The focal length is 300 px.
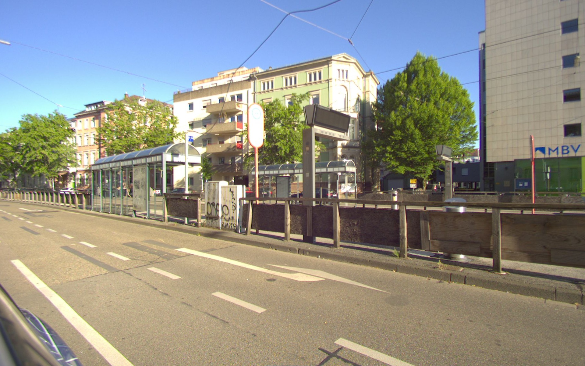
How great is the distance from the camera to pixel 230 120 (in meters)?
43.2

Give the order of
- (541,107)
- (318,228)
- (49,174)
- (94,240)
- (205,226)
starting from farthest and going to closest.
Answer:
(49,174) → (541,107) → (205,226) → (94,240) → (318,228)

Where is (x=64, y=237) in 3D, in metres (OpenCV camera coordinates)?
(-6.58, 1.60, 8.96)

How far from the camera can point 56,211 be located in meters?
19.3

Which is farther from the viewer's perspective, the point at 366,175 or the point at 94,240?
the point at 366,175

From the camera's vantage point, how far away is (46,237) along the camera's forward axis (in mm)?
9064

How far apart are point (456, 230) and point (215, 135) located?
136ft

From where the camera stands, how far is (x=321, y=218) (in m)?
6.76

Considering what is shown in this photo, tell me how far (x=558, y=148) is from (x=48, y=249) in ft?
130

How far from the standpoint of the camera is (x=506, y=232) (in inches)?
179

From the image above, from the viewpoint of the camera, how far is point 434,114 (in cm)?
2753

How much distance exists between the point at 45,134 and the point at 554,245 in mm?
67091

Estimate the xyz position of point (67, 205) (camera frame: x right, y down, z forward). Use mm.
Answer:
(-14877, 1508, 20513)

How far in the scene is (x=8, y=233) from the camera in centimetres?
1015

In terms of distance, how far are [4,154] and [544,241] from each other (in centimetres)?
7976

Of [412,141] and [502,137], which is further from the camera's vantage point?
[502,137]

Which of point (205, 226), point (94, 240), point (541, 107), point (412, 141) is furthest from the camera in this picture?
point (541, 107)

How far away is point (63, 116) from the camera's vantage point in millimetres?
57486

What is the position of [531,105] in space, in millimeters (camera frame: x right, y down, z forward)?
(25057, -7621, 31228)

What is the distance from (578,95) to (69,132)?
7760 centimetres

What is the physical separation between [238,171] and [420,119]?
76.0 feet

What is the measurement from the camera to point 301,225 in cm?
714

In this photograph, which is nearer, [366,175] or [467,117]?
[467,117]
